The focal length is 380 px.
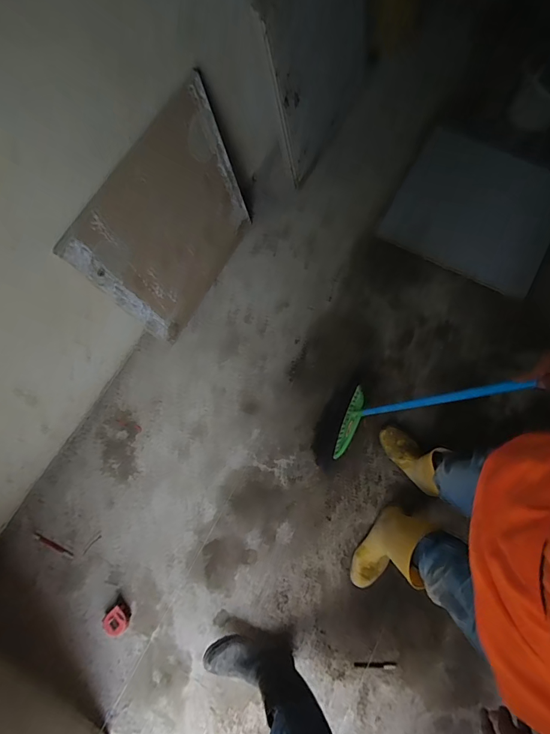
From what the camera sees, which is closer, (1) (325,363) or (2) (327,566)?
(2) (327,566)

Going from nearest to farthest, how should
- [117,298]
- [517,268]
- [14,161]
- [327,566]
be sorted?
1. [14,161]
2. [117,298]
3. [327,566]
4. [517,268]

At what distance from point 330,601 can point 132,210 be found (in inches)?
50.51

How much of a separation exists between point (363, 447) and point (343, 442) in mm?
153

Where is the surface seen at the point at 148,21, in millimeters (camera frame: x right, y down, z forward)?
(-277, -756, 835)

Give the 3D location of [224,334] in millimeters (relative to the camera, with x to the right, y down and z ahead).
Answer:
(-185, -117, 1394)

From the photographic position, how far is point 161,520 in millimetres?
1270

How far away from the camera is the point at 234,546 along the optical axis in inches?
49.01

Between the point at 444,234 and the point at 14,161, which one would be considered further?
the point at 444,234

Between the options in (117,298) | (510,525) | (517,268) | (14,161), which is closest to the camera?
(510,525)

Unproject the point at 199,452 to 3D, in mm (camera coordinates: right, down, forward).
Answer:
(-260, 296, 1322)

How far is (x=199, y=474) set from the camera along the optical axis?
51.35 inches

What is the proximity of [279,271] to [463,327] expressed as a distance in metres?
0.73

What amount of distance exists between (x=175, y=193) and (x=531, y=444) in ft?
3.46

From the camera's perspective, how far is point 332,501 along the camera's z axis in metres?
1.27

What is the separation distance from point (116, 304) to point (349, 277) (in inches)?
32.83

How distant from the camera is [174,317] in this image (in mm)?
1362

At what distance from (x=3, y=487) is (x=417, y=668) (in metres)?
1.36

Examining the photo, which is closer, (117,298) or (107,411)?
(117,298)

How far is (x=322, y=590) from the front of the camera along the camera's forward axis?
1.21 m

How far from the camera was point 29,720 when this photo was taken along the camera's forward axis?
1.06m

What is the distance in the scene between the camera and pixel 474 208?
182.2 centimetres

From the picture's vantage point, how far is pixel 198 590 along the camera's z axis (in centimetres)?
121.7
